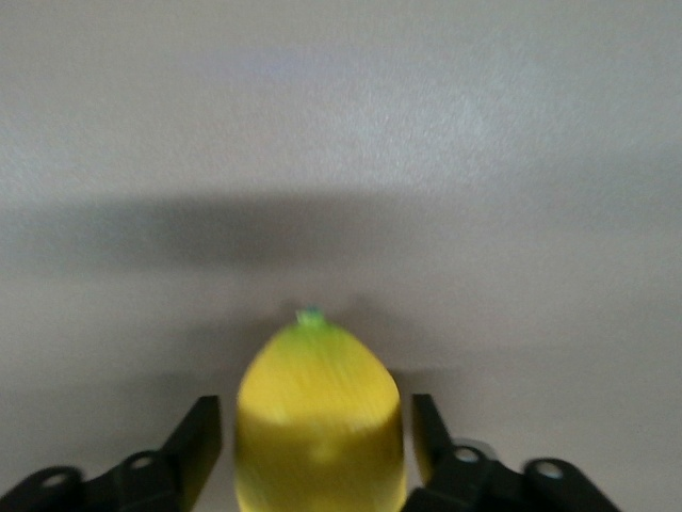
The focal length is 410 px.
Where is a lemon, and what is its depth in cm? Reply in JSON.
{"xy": [318, 436], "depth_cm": 12.4}
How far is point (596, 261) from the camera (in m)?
0.162
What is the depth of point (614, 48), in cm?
14.7
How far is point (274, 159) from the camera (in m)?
0.154
